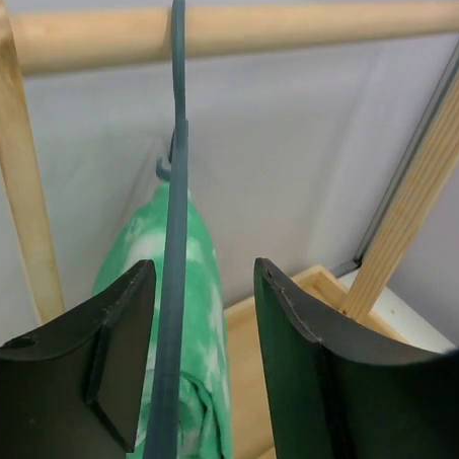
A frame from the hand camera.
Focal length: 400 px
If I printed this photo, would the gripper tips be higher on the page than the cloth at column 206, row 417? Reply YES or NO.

YES.

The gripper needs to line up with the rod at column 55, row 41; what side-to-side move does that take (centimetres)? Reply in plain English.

Lining my fingers up with the rod at column 55, row 41 takes a sideways move of 6.7 centimetres left.

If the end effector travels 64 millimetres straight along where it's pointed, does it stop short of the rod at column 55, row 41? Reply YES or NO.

YES

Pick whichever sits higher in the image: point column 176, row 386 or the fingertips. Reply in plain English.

In the image, the fingertips appear higher than point column 176, row 386.

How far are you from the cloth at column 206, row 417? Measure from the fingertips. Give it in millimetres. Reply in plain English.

The gap from the gripper tips to the cloth at column 206, row 417 is around 147 millimetres.

